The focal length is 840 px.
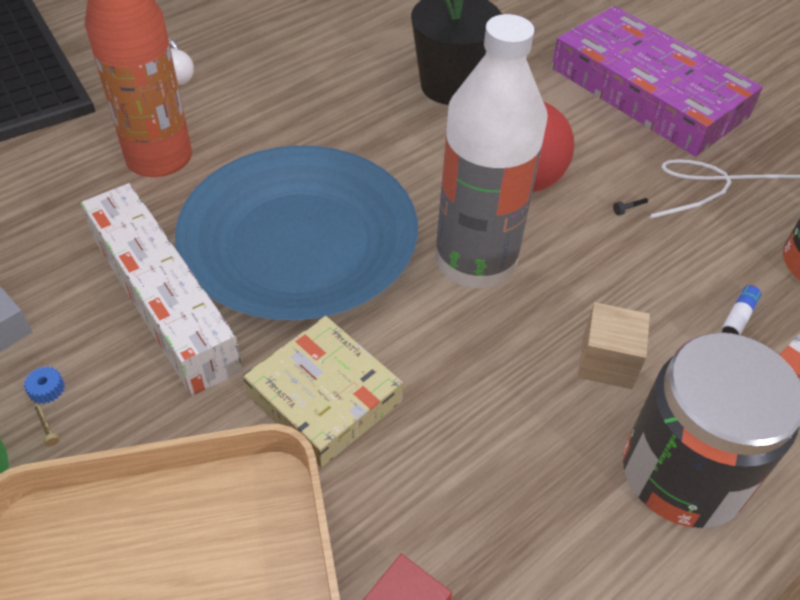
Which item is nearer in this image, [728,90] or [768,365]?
[768,365]

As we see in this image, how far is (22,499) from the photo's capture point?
1.788 ft

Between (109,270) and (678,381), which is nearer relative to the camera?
(678,381)

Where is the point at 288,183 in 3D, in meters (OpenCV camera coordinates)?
(-0.097, -0.101, 0.731)

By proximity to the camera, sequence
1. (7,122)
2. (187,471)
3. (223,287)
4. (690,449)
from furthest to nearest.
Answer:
(7,122)
(223,287)
(187,471)
(690,449)

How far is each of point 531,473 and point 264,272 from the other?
26.2 cm

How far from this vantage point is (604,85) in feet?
2.69

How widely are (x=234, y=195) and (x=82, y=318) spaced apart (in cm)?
16.2

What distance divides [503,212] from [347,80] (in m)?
0.31

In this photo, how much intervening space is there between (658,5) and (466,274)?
48.0cm

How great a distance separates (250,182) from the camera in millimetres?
724

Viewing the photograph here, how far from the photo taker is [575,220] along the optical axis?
0.72 metres

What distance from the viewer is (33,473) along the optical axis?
0.53 meters

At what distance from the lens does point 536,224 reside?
0.72m

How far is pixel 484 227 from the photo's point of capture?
0.62m

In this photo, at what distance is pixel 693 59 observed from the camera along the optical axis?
2.676ft

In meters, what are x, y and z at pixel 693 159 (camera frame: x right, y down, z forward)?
(0.272, -0.130, 0.779)
